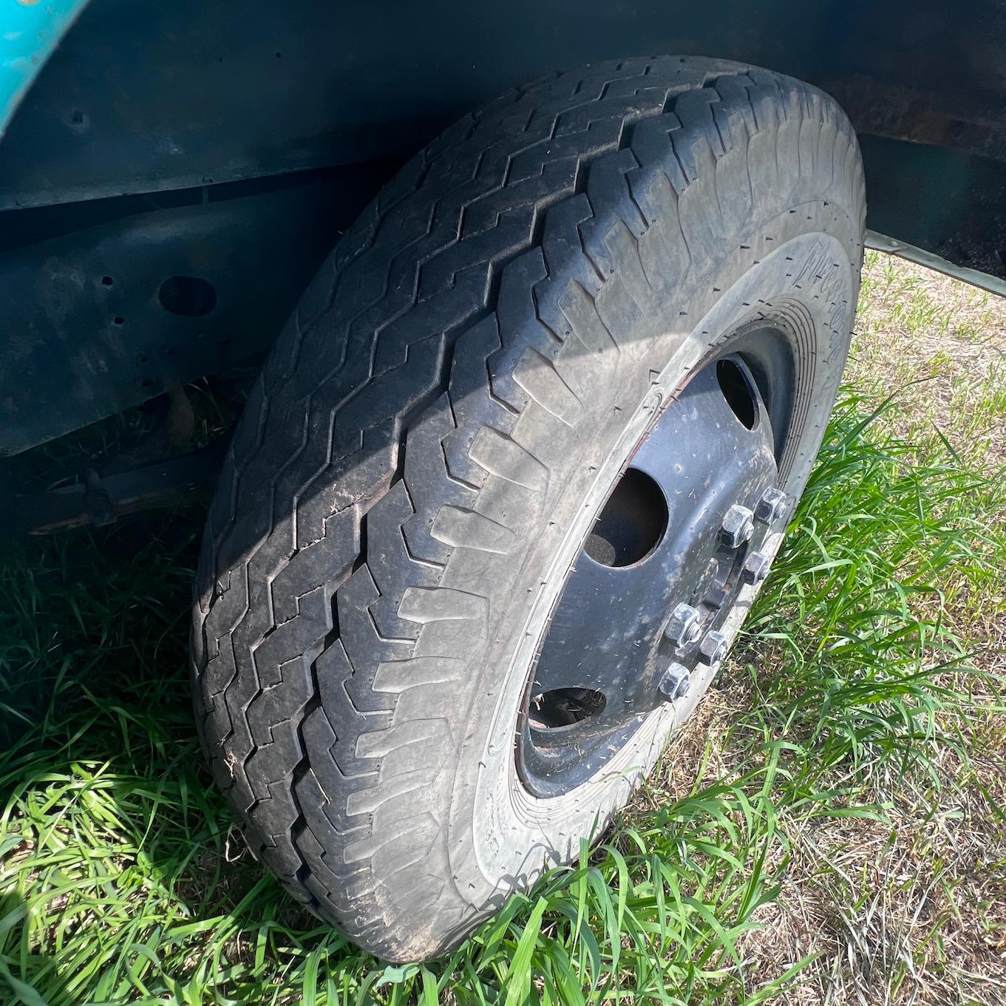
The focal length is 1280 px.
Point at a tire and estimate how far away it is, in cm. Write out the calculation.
Position in the image: (494, 468)
Edge pixels: (276, 872), (705, 63)
Span in pixels = sqrt((705 - 276)^2 + (872 - 63)^2) = 916 px
Real span: about 63.9 cm
Depth = focal length * real span / span in pixels = 1280 * 63.9 / 916 = 89.3 cm
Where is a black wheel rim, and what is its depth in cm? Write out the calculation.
Position in the image: (660, 565)
Edge pixels: (539, 794), (780, 336)
Span in pixels = sqrt((780 - 539)^2 + (794 - 336)^2) = 518 px
Real span: about 44.9 cm
Depth = focal length * real span / span in pixels = 1280 * 44.9 / 518 = 110.9 cm
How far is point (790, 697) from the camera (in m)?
1.37
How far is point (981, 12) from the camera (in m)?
1.13
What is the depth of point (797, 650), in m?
1.38
